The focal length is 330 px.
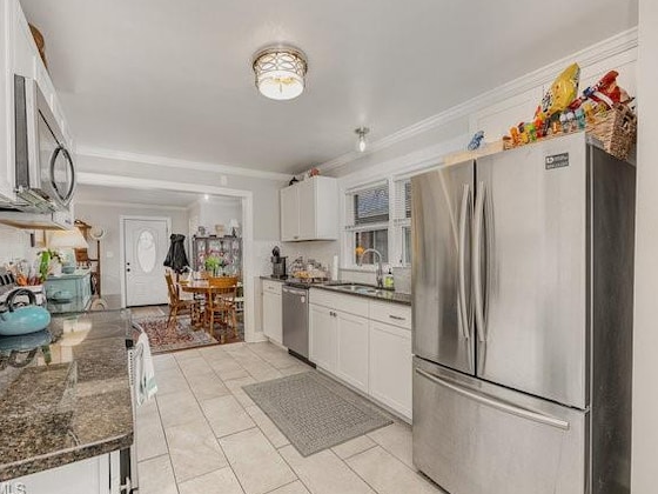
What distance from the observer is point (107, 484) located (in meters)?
0.72

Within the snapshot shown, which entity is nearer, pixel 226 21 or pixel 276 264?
pixel 226 21

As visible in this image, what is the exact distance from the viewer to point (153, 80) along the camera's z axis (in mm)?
2197

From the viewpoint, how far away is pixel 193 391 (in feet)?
9.66

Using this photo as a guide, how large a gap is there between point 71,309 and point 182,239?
459 centimetres

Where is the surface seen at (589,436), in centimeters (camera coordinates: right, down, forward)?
(101, 74, 132)

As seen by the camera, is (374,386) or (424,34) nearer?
(424,34)

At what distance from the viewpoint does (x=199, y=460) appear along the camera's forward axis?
199 centimetres

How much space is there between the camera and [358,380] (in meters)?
2.82

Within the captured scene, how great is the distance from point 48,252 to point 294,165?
2.80m

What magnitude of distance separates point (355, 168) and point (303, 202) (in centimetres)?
78

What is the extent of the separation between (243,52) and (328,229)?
2.40 m

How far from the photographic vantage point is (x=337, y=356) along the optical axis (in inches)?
122

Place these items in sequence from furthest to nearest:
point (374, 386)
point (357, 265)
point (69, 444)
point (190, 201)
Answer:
point (190, 201)
point (357, 265)
point (374, 386)
point (69, 444)

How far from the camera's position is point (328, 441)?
2.19 m

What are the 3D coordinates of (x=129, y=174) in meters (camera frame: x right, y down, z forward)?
(-2.29, -0.83, 3.70)

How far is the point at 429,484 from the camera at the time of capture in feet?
6.05

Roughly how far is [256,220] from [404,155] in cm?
227

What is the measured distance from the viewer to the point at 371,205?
3807mm

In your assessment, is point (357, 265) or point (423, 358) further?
point (357, 265)

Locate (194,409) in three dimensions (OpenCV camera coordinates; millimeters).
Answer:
(-1077, 1297, 2596)

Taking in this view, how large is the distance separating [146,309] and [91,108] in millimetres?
5516

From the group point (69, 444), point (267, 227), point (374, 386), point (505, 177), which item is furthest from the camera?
point (267, 227)
